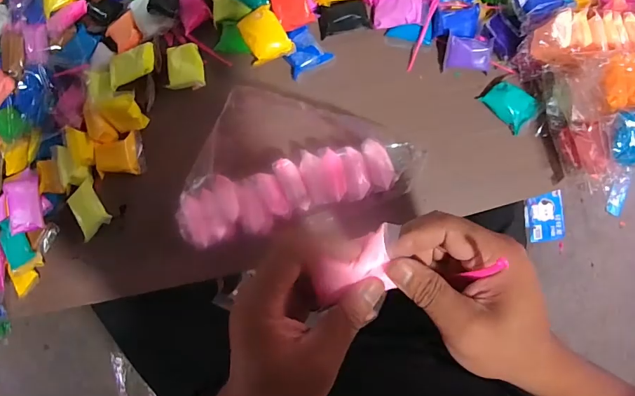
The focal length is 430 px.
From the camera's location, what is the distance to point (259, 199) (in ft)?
1.406

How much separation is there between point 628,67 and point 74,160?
24.00 inches

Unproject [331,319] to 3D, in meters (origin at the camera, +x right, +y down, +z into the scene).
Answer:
(0.007, 0.076, 0.261)

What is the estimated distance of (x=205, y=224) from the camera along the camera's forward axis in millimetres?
429

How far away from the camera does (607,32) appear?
36.4cm

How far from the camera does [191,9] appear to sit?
48.3 centimetres

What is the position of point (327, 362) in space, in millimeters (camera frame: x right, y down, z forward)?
(3, 101, 252)

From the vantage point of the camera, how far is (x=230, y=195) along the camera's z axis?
43.1cm

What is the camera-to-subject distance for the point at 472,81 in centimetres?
47.6

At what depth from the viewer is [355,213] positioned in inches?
19.16

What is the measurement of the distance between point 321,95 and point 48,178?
0.355 m

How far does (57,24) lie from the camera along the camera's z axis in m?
0.447

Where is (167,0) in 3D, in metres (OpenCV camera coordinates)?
(-0.200, -0.244, 0.484)

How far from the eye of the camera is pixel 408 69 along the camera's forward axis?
48.0 cm
